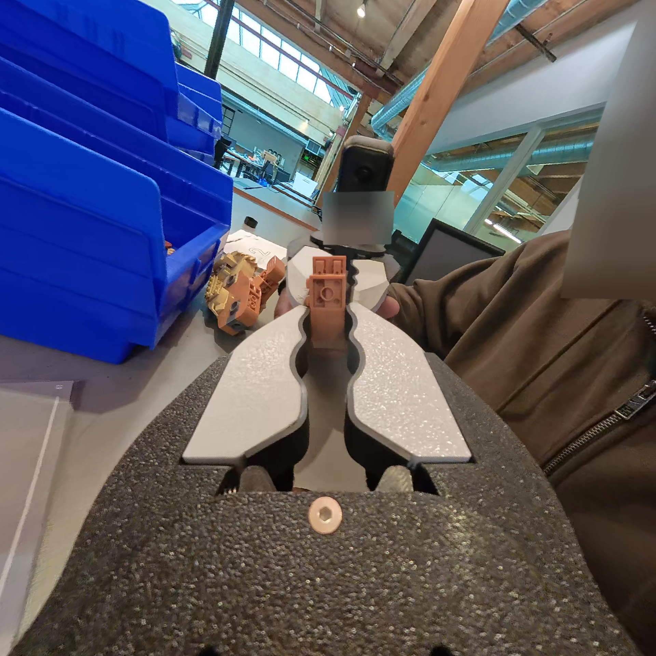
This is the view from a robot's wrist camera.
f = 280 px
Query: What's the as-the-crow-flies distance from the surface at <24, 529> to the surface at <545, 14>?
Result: 4.601 meters
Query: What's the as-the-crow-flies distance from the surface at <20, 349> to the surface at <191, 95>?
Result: 0.464 meters
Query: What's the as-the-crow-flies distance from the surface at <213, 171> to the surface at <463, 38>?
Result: 1.819 meters
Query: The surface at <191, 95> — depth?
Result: Approximately 0.434 meters.
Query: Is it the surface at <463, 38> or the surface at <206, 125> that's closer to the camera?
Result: It's the surface at <206, 125>.
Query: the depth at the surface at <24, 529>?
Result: Roughly 0.104 meters from the viewpoint.
